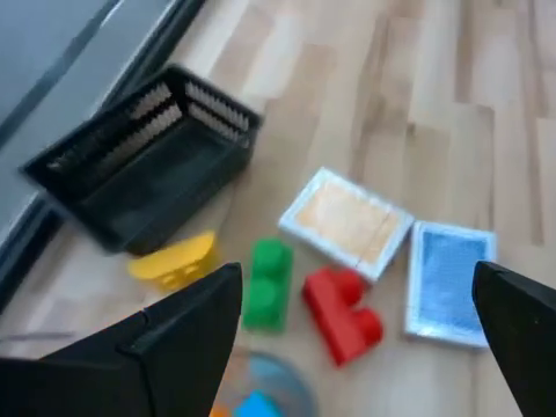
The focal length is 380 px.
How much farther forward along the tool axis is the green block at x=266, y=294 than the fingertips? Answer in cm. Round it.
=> Approximately 12 cm
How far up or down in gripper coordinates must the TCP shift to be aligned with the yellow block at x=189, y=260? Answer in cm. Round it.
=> Down: 7 cm
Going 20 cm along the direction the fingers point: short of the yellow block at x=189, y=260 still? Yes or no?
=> No
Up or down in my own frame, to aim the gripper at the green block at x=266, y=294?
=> Down
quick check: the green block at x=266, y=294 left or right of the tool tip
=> Left
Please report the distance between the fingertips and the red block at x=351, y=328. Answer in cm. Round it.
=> Approximately 15 cm
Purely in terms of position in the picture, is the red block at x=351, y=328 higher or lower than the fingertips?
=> Lower
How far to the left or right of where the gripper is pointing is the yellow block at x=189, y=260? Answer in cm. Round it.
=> Left: 11 cm
